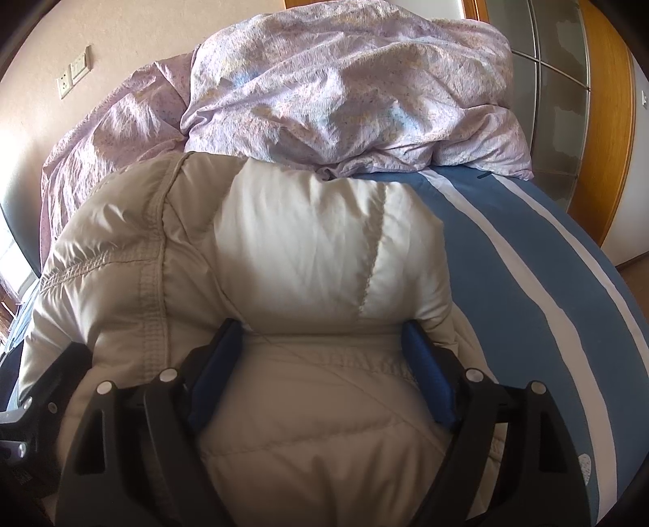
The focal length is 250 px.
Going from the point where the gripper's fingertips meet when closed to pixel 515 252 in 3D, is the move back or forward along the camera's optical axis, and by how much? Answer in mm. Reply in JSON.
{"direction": "forward", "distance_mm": 65}

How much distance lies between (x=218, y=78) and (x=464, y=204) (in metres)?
0.39

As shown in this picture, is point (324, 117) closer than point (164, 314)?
No

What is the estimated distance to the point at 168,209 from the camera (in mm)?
108

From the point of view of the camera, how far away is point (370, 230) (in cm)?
9.7

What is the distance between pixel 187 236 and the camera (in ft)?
0.36

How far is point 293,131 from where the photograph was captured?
29.4 centimetres

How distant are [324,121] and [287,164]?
0.08 metres

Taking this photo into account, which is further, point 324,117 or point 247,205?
point 324,117

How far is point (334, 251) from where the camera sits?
0.322 ft

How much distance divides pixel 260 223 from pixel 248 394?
0.07m

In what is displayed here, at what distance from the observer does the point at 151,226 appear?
0.337 ft

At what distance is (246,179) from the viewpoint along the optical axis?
11.5 centimetres

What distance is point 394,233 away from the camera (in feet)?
0.32

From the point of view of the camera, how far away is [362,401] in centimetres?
9.0

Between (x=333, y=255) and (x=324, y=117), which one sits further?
(x=324, y=117)

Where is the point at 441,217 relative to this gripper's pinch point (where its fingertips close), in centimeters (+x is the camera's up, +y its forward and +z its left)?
(8.8, 12.0, -12.8)

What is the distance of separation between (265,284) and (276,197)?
3.8cm

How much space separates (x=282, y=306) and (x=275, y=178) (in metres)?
0.06

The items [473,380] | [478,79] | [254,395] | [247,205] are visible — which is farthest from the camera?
[478,79]

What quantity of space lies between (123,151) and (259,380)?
461 mm

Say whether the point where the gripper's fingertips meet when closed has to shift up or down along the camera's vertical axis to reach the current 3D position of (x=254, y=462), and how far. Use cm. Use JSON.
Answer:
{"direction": "down", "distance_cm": 3.4}

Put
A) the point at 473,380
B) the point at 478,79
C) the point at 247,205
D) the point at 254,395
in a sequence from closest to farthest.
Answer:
the point at 473,380
the point at 254,395
the point at 247,205
the point at 478,79

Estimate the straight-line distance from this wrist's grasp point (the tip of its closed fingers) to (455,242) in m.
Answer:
0.17

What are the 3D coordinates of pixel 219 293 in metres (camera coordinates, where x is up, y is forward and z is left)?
(-0.014, 0.109, 0.049)

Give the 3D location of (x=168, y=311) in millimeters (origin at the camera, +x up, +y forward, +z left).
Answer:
(-21, 96, 70)

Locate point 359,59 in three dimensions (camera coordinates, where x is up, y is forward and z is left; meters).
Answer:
(0.262, 0.236, -0.047)
